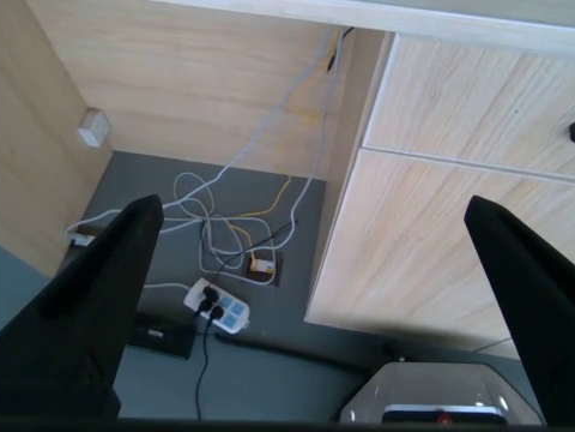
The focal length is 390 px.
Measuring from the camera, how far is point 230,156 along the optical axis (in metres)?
1.174

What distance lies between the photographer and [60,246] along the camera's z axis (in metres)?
1.058

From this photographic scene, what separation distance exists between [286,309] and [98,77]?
74.0 centimetres

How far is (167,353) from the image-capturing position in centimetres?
95.9

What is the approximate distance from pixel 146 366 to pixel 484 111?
929 mm

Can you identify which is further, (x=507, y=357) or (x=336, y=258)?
(x=507, y=357)

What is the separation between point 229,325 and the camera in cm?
99.9

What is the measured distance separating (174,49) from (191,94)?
12.3cm

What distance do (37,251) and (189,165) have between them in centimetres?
46.3

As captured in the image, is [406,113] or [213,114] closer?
[406,113]

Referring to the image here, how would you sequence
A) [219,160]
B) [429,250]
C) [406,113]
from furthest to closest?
[219,160], [429,250], [406,113]

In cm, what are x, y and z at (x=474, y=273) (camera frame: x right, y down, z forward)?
(27.5, 8.3, 58.4)

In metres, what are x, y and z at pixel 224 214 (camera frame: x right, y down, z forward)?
(-0.178, -0.005, 1.150)

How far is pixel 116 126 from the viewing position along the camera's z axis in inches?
44.59

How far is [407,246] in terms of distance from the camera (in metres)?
0.544

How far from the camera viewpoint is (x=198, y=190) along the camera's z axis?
1176 mm

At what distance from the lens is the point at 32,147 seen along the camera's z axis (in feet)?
2.988

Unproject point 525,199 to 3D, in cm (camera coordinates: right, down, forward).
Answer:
(24.6, -1.7, 41.2)

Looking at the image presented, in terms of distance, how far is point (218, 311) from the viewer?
39.80 inches

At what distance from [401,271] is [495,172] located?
0.897ft

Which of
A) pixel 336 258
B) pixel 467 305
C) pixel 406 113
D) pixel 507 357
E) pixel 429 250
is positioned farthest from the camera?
pixel 507 357

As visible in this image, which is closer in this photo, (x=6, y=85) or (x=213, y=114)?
(x=6, y=85)

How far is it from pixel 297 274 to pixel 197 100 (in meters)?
0.518
